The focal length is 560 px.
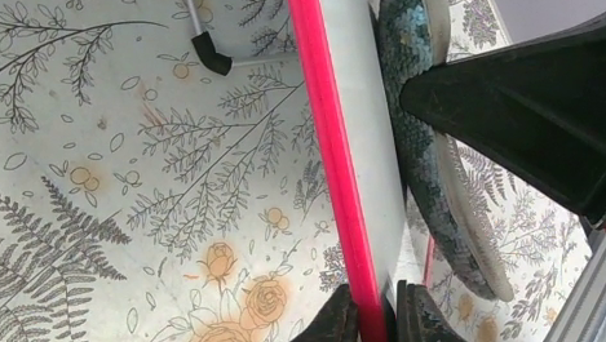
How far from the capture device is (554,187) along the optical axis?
18.9 centimetres

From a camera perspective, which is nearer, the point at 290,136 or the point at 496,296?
the point at 496,296

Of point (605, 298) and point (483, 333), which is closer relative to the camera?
point (483, 333)

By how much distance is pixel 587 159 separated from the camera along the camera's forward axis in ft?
0.60

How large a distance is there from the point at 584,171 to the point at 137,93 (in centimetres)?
22.5

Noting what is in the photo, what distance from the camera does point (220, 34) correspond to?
34.0 cm

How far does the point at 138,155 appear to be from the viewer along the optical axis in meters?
0.31

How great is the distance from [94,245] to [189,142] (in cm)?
7.4

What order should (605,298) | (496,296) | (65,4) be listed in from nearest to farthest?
(496,296)
(65,4)
(605,298)

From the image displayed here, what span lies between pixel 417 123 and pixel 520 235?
1.097ft

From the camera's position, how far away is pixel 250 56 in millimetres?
349

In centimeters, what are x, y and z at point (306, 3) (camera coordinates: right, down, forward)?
(0.1, -3.2, 11.1)

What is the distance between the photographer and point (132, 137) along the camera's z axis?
1.003ft

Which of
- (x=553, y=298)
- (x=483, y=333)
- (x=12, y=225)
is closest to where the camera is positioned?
(x=12, y=225)

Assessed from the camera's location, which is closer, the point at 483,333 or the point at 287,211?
the point at 287,211

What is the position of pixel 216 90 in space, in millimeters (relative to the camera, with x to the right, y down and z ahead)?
(-48, -45, 335)

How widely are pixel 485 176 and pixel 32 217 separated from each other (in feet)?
1.11

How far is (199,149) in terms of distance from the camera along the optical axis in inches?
12.80

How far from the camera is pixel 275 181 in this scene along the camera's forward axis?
35.0 centimetres

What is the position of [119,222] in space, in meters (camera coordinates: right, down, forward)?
(-0.091, 0.027, 0.297)

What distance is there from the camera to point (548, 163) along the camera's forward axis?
0.625ft

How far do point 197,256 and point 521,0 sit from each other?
415 mm

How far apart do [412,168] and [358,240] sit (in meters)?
0.10
